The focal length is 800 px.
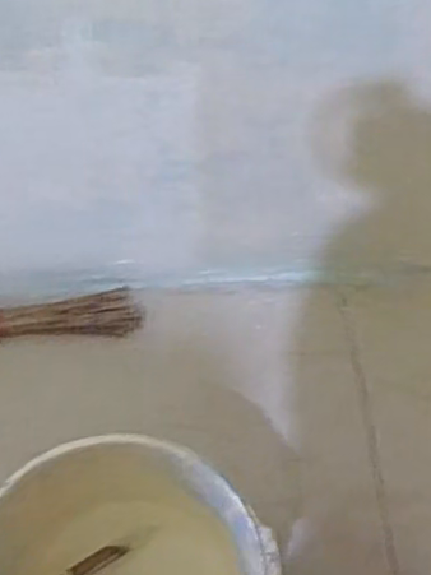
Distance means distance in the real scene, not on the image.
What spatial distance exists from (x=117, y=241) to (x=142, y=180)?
0.11m

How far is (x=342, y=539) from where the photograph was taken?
2.408 feet

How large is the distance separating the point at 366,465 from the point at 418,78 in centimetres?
36.1

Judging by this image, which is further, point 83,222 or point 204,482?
point 83,222

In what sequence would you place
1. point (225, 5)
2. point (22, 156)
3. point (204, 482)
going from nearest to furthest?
point (225, 5), point (204, 482), point (22, 156)

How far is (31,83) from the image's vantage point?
554 millimetres

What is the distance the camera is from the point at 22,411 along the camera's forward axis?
2.501 feet

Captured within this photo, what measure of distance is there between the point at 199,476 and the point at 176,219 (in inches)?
9.60

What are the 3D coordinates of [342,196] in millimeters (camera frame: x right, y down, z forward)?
(110, -77, 706)

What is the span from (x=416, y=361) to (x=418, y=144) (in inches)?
9.53

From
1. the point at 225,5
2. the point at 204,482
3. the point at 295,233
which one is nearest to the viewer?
the point at 225,5

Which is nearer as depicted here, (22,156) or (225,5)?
(225,5)

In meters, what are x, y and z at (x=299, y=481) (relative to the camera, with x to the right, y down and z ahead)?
(0.080, 0.185, 0.752)

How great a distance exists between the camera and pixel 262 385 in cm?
77.8

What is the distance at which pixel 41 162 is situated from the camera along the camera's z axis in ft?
2.19

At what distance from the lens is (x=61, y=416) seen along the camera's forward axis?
0.76 m

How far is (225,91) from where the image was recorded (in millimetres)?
575

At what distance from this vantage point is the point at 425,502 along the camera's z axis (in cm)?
74.7

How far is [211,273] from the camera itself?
810 millimetres

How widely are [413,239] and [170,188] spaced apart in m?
0.26

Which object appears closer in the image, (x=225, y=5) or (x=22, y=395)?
(x=225, y=5)

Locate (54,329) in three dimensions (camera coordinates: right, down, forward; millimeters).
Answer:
(-156, 41, 785)
